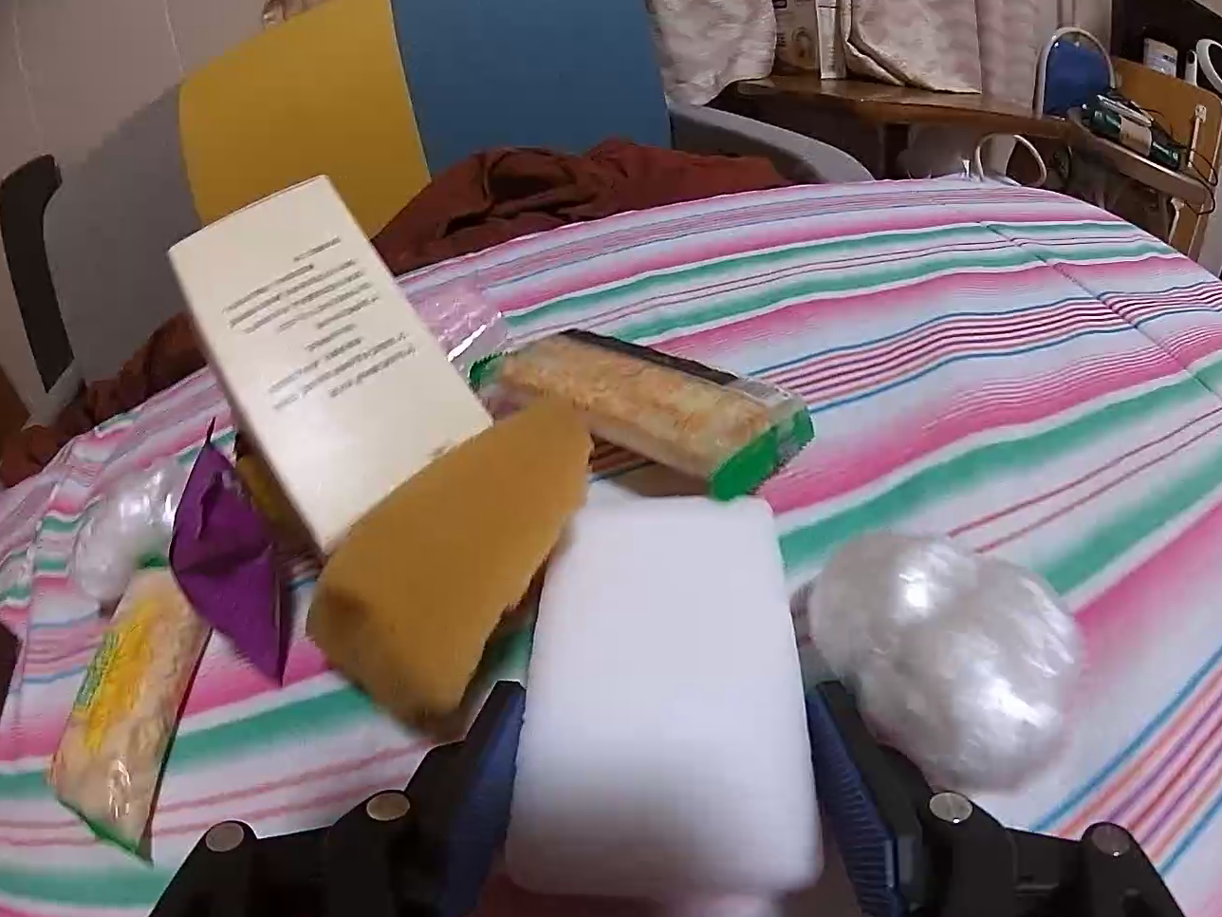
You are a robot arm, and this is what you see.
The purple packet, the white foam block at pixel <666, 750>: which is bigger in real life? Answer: white foam block
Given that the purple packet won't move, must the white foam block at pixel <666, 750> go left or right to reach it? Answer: left
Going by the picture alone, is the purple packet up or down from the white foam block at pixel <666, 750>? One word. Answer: up
